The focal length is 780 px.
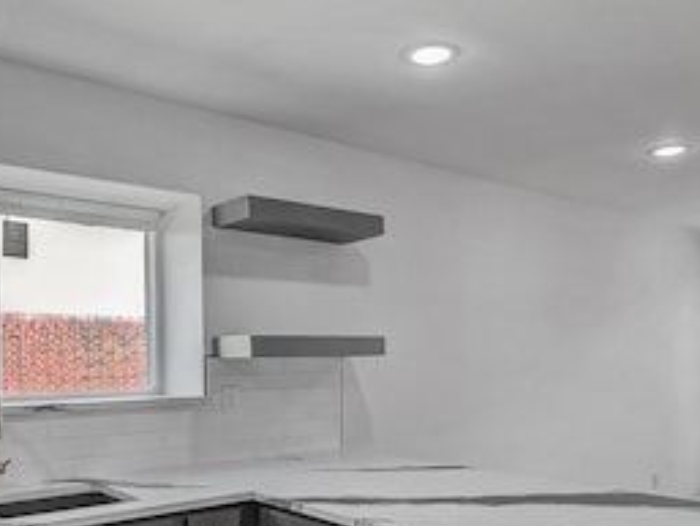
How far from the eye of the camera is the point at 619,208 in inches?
225

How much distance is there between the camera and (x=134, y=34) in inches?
105

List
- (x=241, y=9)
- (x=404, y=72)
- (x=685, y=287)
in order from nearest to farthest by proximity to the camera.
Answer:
(x=241, y=9) < (x=404, y=72) < (x=685, y=287)

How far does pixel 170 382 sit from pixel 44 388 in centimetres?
52

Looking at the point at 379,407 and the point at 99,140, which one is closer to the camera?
the point at 99,140

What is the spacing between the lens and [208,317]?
3.34 meters

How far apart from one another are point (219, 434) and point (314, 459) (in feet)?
1.45

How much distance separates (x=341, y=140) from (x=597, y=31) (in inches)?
59.6

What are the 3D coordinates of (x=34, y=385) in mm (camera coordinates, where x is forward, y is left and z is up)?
(2954, 1230, -486)

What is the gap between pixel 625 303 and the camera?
5.81 metres

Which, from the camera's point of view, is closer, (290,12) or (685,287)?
(290,12)

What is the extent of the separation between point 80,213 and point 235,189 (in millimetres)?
677

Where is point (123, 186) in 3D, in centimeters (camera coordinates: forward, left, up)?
(313, 90, 28)

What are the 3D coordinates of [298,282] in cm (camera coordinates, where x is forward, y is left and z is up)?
(373, 25, -11)

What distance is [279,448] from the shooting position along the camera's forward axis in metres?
3.47

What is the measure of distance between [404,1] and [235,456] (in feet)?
6.38

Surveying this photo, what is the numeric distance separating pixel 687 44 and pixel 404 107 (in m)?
1.12

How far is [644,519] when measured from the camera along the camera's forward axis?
6.71ft

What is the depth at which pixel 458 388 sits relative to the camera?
14.7 feet

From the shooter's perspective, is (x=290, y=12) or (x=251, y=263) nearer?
(x=290, y=12)

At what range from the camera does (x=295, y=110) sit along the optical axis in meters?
3.45

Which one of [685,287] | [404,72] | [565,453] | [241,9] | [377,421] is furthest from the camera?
[685,287]

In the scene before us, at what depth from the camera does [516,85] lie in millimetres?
3183
